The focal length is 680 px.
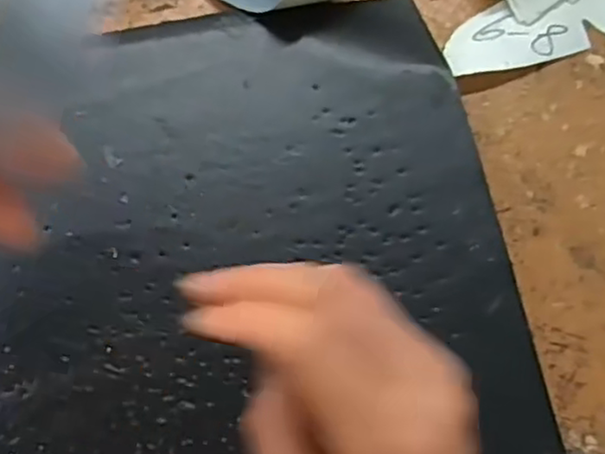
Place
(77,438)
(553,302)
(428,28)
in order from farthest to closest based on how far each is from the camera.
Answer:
(428,28)
(553,302)
(77,438)

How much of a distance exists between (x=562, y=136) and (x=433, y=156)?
0.09m

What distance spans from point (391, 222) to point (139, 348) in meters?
0.15

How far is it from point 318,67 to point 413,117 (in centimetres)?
6.5

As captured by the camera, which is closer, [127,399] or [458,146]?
[127,399]

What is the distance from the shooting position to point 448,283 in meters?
0.38

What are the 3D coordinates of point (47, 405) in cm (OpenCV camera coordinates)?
(-13.3, 9.1, 35.2)

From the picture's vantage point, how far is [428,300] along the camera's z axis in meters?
0.38

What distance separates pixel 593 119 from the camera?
429 millimetres

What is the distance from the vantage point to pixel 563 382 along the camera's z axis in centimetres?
38.6

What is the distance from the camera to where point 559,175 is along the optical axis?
42.0 cm

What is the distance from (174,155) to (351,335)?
0.21m

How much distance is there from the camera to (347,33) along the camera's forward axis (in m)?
0.42

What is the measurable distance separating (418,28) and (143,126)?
0.612 feet

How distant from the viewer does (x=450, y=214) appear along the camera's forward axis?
1.272 ft

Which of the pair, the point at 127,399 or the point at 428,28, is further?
the point at 428,28

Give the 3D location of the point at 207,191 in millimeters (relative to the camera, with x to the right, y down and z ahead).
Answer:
(-55, -21, 385)

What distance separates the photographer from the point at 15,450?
0.34 meters

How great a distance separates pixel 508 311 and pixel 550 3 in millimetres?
208

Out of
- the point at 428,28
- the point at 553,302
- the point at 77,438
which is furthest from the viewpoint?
the point at 428,28

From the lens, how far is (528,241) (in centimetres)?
40.8

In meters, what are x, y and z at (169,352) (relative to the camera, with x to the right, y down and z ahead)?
(-0.071, 0.065, 0.361)
